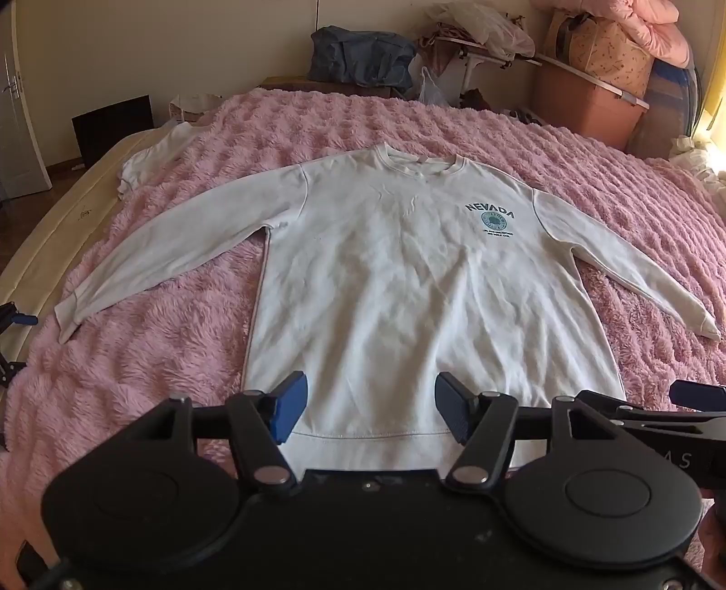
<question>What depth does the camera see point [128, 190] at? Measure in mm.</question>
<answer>652</answer>
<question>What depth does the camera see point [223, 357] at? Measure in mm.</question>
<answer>357</answer>
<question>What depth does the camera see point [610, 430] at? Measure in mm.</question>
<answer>68</answer>
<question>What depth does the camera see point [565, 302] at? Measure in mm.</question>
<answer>461</answer>
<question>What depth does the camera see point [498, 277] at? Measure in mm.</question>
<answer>475</answer>
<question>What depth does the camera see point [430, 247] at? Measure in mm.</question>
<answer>493</answer>
